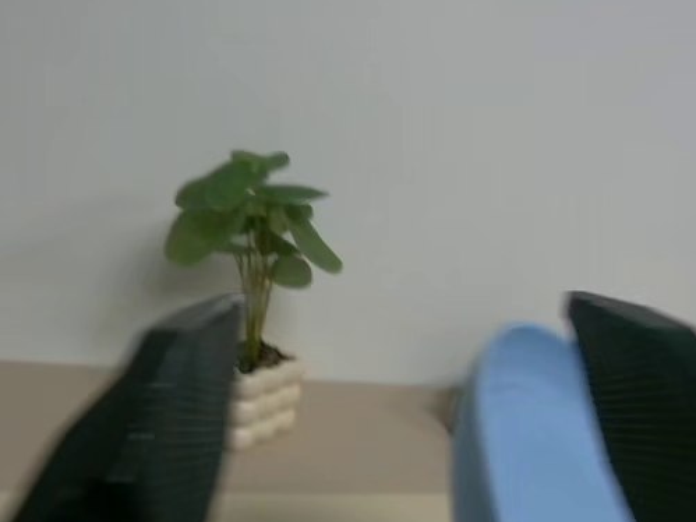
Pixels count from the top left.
What's the distance to the small plant located at 251,219 from the camera position, in mm? Format: JSON
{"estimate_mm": 517}
Would the spot at pixel 306,247 be more than 400 millimetres from the camera in this shot? Format: JSON
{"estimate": true}
Could you tell me how far apart the spot at pixel 251,242 and the small plant located at 251,219 really are, in mm? Format: JSON
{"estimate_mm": 31}
what is distance of the spot at pixel 216,374 to the camera
(Unit: mm) Format: JSON
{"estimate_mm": 90}
Compare the depth of the spot at pixel 695,381 and the spot at pixel 308,208. Which is farther? Format: JSON
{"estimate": "spot at pixel 308,208"}
